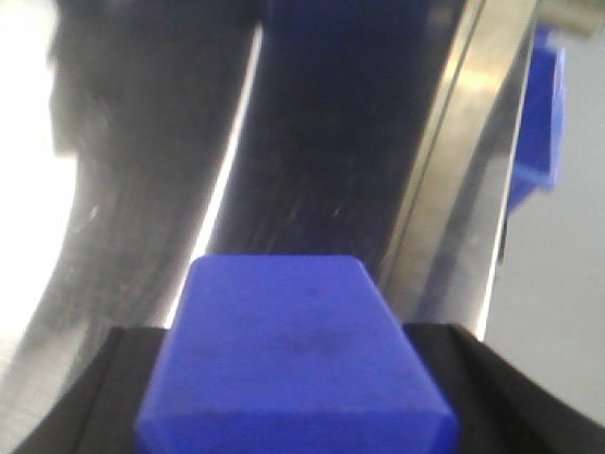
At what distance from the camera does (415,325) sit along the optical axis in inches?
4.24

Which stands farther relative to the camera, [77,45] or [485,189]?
[77,45]

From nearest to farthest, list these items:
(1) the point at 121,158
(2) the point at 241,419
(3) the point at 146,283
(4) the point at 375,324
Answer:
(2) the point at 241,419, (4) the point at 375,324, (3) the point at 146,283, (1) the point at 121,158

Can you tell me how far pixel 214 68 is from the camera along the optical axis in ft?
1.295

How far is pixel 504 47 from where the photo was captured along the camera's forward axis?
16.59 inches

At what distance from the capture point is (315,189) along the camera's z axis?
339mm

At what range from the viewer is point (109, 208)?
32.3cm

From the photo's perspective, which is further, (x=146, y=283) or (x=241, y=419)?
(x=146, y=283)

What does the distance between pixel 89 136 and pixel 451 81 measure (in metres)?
0.256

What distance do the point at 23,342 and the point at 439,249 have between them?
0.231 metres

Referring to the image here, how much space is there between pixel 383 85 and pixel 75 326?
259 millimetres

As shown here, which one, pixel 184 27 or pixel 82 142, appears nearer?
pixel 82 142

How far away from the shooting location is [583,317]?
112.3cm

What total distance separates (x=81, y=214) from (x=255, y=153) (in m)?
0.113

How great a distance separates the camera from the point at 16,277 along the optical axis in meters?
0.296

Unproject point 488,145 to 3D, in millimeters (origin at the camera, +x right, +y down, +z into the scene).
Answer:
(123, -54, 365)

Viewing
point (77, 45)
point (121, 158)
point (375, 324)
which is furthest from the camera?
point (77, 45)

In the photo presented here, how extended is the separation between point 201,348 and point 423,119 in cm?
32.4

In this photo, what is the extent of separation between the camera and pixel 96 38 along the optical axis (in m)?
0.403

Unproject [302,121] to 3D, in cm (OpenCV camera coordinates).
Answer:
(0.0, -7.2, 37.0)

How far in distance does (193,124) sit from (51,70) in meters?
0.114

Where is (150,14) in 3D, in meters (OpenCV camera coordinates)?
(-0.119, -0.167, 0.422)

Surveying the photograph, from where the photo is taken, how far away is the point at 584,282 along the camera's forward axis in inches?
45.93
